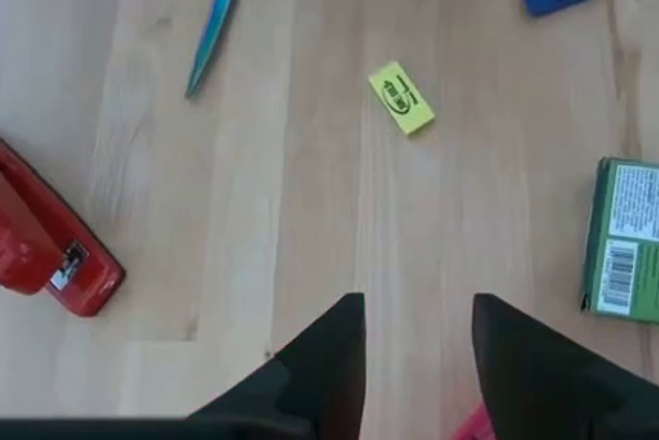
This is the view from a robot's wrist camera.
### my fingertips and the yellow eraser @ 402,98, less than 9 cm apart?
No.

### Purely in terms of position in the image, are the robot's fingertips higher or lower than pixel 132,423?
Higher.

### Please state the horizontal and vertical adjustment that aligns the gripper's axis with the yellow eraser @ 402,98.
Right 0.4 cm / up 3.0 cm.

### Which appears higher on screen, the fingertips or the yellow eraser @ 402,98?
The yellow eraser @ 402,98.

